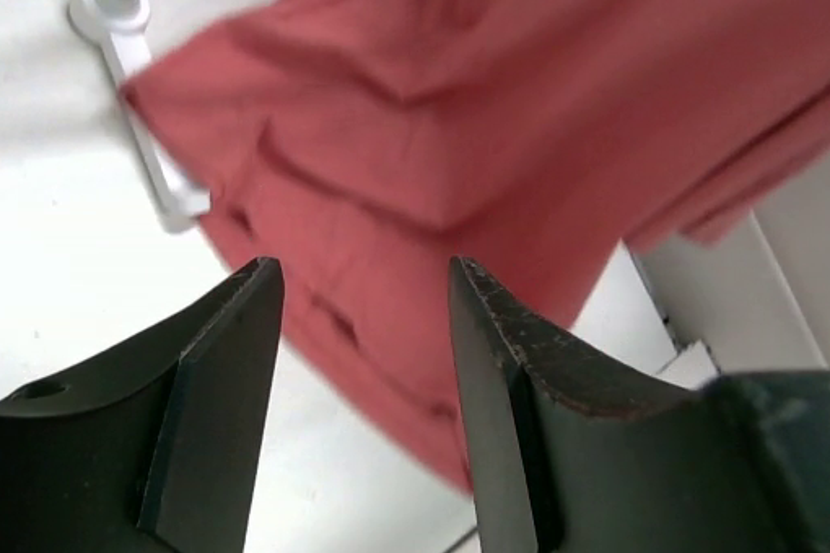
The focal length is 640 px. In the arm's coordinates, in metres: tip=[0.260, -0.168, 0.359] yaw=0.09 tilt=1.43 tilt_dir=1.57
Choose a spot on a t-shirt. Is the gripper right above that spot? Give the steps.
T-shirt: pixel (607, 13)
Going straight down, the gripper lands at: (74, 445)
Gap right in the picture ≈ 0.281 m
Gap up in the picture ≈ 0.316 m
Picture right, in the arm's axes = (cos(yaw), sin(yaw)) = (cos(0.09), sin(0.09)) = (0.996, 0.090)
Picture up, in the arm's axes = (-sin(yaw), cos(yaw)) = (-0.090, 0.996)
Move = gap right × picture right + gap up × picture up = 0.281 × (0.996, 0.090) + 0.316 × (-0.090, 0.996) = (0.251, 0.340) m
New position = tip + move = (0.260, -0.168) + (0.251, 0.340) = (0.511, 0.172) m
Distance to move = √(0.251² + 0.340²) = 0.423 m
Lined up (within 0.02 m)? 0.423 ≥ 0.02, so no
